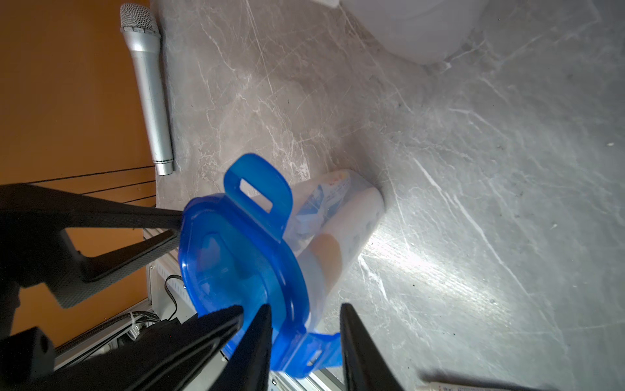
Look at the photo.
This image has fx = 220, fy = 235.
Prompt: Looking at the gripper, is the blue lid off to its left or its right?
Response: left

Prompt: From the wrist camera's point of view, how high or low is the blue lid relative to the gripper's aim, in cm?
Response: 0.7cm up

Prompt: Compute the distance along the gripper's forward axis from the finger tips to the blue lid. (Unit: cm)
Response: around 1.2cm

